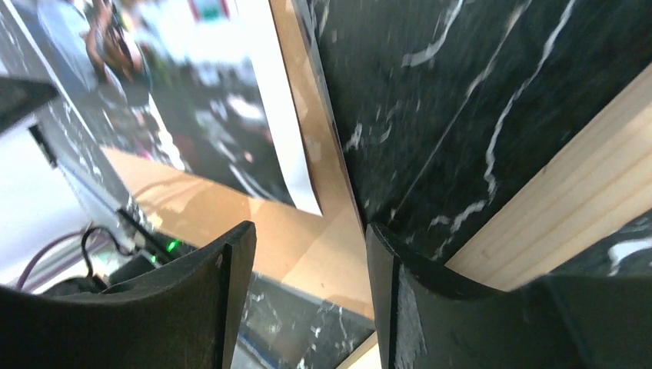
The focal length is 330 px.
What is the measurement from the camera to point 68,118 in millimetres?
360

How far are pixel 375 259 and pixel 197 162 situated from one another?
0.147m

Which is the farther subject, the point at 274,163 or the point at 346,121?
the point at 274,163

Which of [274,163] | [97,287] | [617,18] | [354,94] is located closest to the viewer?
[617,18]

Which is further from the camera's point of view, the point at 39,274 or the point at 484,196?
the point at 39,274

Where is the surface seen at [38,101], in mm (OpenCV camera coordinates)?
(-224, -67, 256)

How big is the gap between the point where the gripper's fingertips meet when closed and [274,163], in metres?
0.038

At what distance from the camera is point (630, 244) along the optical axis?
9.0 centimetres

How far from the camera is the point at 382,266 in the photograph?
0.348ft

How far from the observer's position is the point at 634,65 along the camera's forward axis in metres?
0.070

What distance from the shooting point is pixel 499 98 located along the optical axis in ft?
0.294

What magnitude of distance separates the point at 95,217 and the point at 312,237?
647 millimetres

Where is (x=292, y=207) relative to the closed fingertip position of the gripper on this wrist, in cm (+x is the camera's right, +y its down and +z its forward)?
(-1.0, -0.7, 2.9)

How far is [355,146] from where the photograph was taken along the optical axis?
13.1 cm

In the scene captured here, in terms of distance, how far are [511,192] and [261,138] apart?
0.353 ft

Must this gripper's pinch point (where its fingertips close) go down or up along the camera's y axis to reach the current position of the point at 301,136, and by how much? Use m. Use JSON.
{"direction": "up", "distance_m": 0.039}

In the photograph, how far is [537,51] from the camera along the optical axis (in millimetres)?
79

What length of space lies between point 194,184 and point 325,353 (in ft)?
0.579

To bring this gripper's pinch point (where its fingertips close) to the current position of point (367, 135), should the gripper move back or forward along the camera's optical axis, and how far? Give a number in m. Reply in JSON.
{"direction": "back", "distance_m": 0.025}

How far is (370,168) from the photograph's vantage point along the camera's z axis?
133 mm

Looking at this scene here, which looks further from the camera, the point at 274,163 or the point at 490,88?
the point at 274,163

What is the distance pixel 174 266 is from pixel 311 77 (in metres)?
0.077

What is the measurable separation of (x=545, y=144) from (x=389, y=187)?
5.6 cm

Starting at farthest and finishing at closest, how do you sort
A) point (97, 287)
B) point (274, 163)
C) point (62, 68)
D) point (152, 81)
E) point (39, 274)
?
point (39, 274) > point (97, 287) > point (62, 68) > point (152, 81) > point (274, 163)

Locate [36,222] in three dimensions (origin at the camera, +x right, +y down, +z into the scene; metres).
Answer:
(-0.541, 0.065, 0.614)

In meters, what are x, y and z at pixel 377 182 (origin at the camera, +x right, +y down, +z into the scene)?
(0.020, -0.002, 0.135)

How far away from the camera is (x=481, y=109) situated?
3.71 inches
